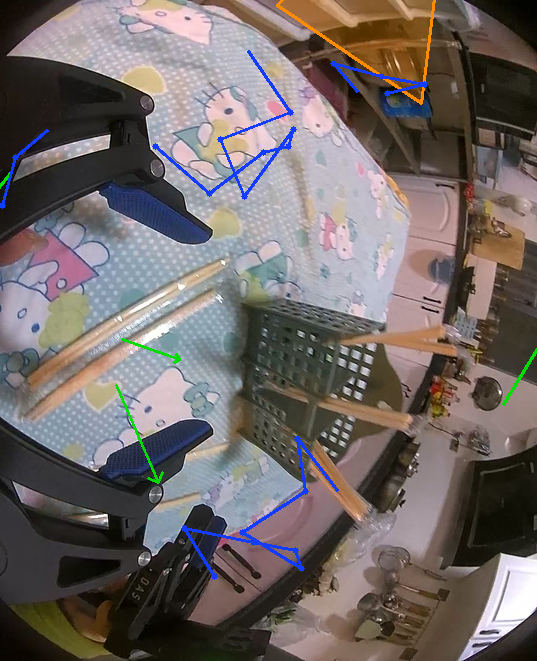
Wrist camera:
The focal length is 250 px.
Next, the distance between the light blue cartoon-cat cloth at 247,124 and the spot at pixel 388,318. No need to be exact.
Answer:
approx 165 centimetres
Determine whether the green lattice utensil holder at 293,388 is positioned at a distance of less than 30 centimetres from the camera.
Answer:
yes
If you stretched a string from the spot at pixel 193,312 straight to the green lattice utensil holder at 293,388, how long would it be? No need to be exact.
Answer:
The distance is about 11 centimetres.
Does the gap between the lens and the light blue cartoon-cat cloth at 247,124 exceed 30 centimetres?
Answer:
no
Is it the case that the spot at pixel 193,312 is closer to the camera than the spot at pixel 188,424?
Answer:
no
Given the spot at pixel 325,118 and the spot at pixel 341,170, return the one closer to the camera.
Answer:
The spot at pixel 325,118 is closer to the camera.
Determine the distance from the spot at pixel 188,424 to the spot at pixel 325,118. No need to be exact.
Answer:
I'd say 36 centimetres.
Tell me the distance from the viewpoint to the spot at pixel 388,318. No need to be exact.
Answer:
Close to 161 centimetres.
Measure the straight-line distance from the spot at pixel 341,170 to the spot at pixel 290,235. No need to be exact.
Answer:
About 15 centimetres.
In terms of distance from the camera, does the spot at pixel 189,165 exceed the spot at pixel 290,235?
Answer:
no
